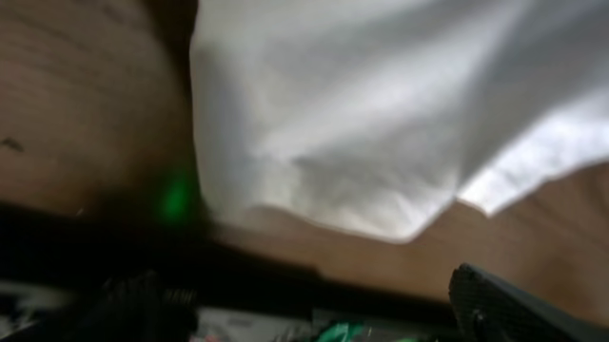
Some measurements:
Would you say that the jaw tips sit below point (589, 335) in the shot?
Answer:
No.
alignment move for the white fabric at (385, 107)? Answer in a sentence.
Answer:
0.028 metres to the right and 0.045 metres up should do it.
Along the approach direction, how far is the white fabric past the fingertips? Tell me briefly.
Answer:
Approximately 0.037 metres.
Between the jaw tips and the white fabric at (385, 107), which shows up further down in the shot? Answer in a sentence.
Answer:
The jaw tips are further down in the shot.
